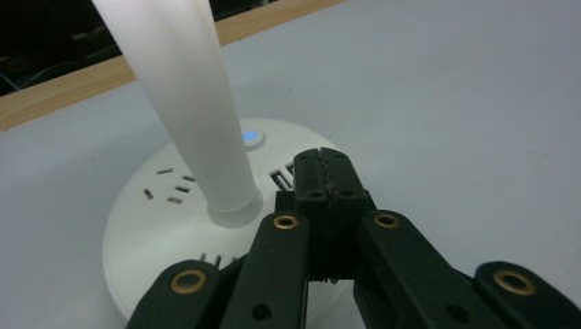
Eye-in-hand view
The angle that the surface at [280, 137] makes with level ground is 1°.
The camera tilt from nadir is 40°.
